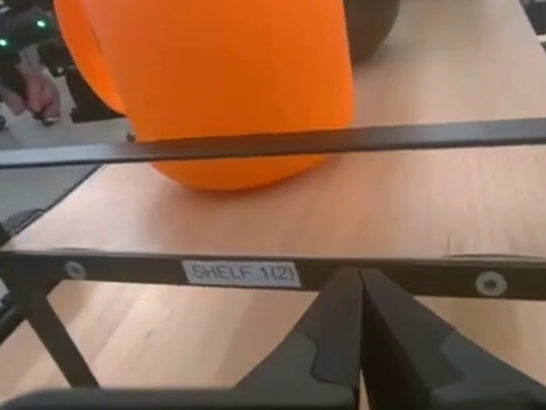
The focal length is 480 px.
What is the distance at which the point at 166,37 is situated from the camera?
0.123 metres

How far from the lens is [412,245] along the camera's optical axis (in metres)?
0.105

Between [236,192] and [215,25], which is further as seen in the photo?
[236,192]

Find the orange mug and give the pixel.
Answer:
(230,54)

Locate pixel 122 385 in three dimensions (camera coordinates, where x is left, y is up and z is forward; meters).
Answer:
(0.091, -0.110, 0.295)

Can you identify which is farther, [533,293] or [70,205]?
[70,205]

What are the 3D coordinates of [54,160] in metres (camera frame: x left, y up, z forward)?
(0.054, 0.011, 0.124)

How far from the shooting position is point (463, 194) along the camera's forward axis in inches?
4.58

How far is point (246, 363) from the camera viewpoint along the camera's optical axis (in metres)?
0.283

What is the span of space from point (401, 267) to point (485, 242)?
1.9 centimetres

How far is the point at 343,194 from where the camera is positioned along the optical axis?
0.424 ft

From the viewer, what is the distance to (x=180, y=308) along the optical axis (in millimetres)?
345

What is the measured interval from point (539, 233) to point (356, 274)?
4.1 centimetres

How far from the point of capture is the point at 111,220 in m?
0.145

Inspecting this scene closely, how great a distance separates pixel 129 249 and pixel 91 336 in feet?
0.798

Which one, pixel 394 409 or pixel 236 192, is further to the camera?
pixel 236 192

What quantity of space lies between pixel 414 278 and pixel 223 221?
0.054m

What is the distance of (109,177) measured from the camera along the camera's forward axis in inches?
6.68
